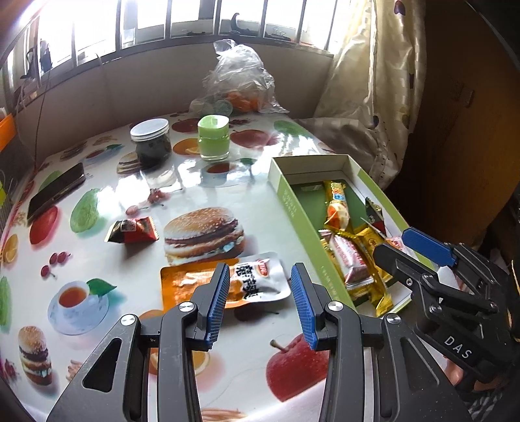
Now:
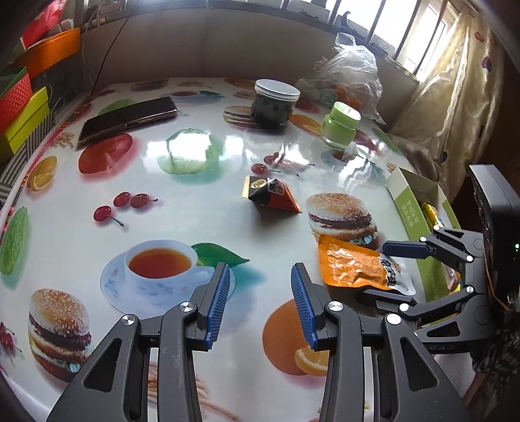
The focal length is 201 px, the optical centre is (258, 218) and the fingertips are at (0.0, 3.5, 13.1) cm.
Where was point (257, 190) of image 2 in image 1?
[113, 233]
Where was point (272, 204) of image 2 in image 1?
[129, 240]
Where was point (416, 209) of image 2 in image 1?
[292, 197]
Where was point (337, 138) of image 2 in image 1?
[211, 152]
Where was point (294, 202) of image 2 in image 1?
[151, 232]
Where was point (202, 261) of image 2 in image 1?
[92, 292]
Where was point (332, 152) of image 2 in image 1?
[209, 167]
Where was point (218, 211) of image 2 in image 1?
[101, 254]
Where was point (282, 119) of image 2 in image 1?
[162, 152]
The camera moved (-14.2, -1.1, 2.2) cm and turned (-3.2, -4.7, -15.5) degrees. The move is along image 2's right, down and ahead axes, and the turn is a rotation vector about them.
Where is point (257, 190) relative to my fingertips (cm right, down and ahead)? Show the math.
Same point in image 1: (113, 233)
Lens distortion: too large to triangulate
Depth ≈ 17.0 cm
Right of the camera = (x - centre x) × depth / focal length = (257 - 258) × 17.0 / 201 = -0.1 cm
Down from the camera = (y - centre y) × depth / focal length = (190 - 218) × 17.0 / 201 = -2.4 cm
Offset = (right, down, depth) - fingertips = (-0.1, -2.4, 17.0) - (0.0, 3.5, 13.1) = (-0.1, -5.9, 3.9) cm
Between the fingers? no
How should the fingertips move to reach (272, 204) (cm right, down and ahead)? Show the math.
Same point in image 1: (129, 240)
Lens distortion: too large to triangulate
Depth ≈ 18.1 cm
Right of the camera = (x - centre x) × depth / focal length = (272 - 258) × 18.1 / 201 = 1.3 cm
Down from the camera = (y - centre y) × depth / focal length = (204 - 218) × 18.1 / 201 = -1.3 cm
Offset = (right, down, depth) - fingertips = (1.3, -1.3, 18.1) - (0.0, 3.5, 13.1) = (1.3, -4.8, 5.0) cm
Between the fingers? no
